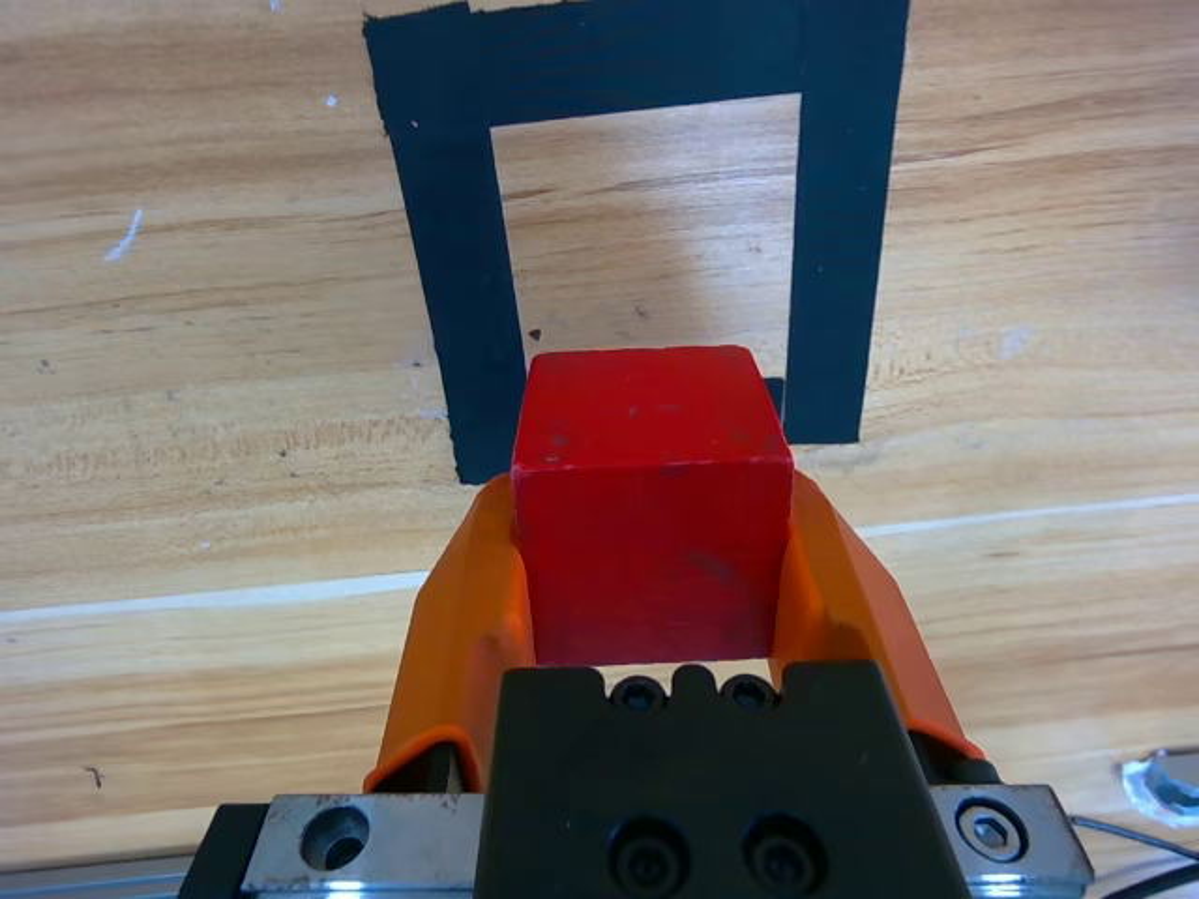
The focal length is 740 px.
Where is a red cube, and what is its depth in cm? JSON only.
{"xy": [651, 459], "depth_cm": 10.3}
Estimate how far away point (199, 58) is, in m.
0.137
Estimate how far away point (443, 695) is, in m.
0.088
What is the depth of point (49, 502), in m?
0.185
